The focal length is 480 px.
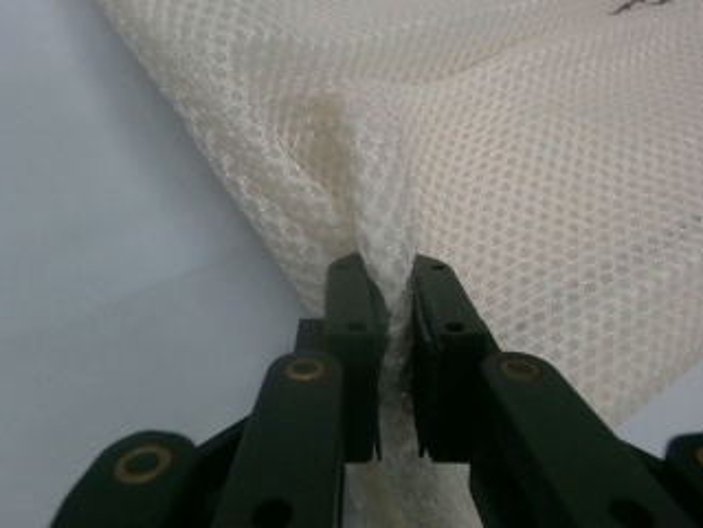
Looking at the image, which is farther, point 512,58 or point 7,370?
point 512,58

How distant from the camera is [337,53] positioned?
17.0 cm

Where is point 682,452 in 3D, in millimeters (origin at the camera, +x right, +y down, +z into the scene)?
(41, 23, 59)

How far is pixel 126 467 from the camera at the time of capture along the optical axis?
5.6cm

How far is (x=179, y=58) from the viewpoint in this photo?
0.145 meters

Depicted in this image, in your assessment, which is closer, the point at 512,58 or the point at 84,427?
the point at 84,427

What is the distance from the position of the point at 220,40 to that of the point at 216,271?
7.5 cm

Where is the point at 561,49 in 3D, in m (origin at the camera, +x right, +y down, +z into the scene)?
(0.093, -0.095, 0.212)

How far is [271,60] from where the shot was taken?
0.160 m

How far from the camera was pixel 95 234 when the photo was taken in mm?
143

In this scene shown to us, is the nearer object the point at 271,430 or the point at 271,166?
the point at 271,430

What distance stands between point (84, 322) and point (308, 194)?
0.074 m

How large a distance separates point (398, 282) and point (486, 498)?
48 millimetres

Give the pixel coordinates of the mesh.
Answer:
[556, 177]

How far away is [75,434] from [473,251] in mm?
135

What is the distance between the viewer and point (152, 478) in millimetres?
55

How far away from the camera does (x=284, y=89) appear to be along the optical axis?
0.158 m

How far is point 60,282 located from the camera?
0.136 m
